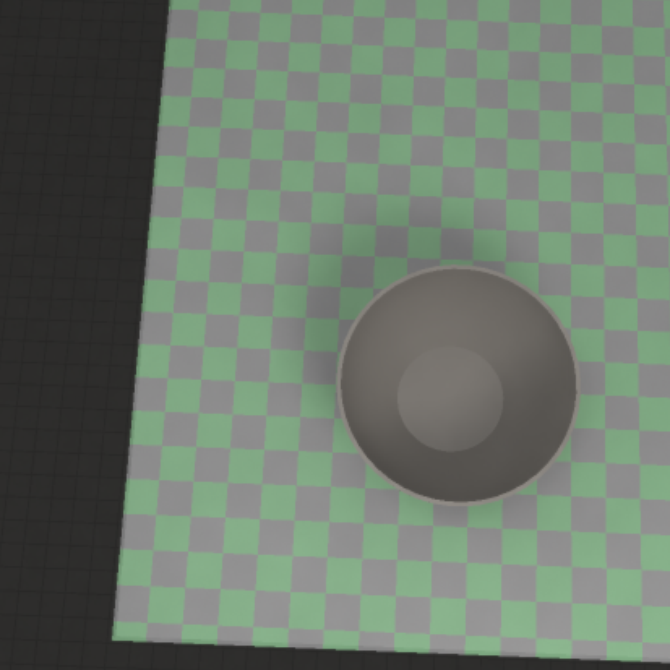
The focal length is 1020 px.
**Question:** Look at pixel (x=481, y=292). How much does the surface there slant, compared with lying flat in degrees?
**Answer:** 68 degrees

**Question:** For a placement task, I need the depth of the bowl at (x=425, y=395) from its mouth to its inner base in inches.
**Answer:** 2 inches

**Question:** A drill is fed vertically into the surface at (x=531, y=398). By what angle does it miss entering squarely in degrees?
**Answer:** 51 degrees

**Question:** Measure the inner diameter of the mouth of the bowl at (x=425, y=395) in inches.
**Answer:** 4 inches

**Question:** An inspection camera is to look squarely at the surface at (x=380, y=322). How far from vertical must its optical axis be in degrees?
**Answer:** 67 degrees

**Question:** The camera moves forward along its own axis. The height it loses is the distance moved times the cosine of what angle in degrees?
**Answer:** 12 degrees

